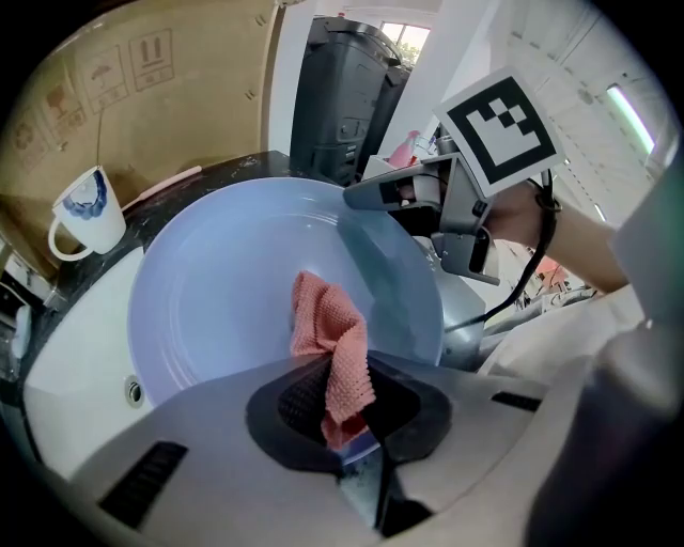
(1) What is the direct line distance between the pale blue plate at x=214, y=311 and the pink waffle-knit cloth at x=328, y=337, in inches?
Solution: I'd say 4.0 in.
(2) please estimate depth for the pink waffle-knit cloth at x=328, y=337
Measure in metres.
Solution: That's 0.110 m.
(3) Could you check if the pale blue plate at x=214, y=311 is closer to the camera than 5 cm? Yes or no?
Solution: no
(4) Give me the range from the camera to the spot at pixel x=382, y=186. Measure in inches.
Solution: Around 5.1 in.
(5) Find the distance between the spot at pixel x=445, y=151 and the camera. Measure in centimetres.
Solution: It's about 9.2 cm away.
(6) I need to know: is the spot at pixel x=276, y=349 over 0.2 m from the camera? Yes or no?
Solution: no
